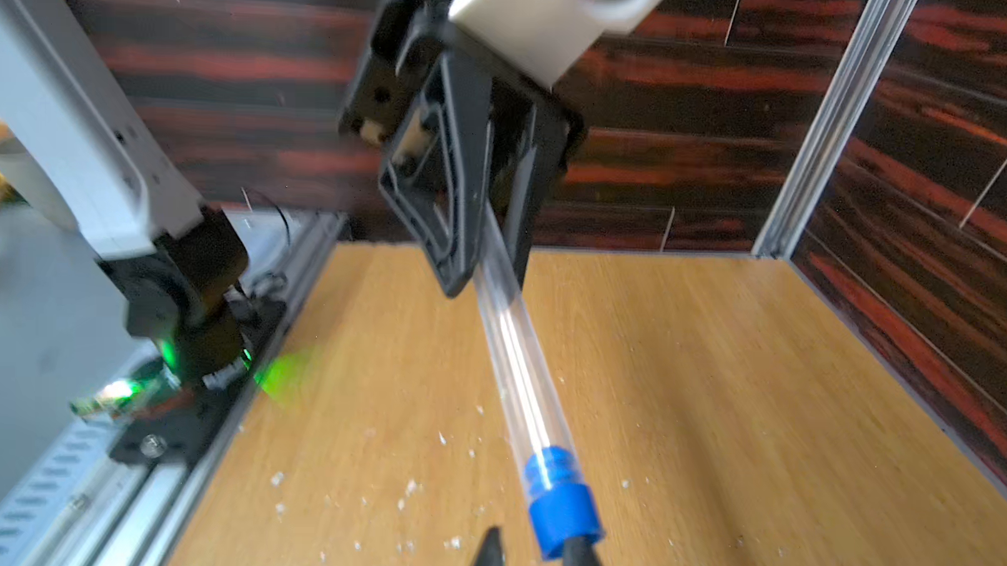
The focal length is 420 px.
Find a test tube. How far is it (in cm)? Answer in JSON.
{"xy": [496, 289], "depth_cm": 14.0}
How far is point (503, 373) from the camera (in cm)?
12.3
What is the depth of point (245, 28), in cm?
53.6
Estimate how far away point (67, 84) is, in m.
0.263
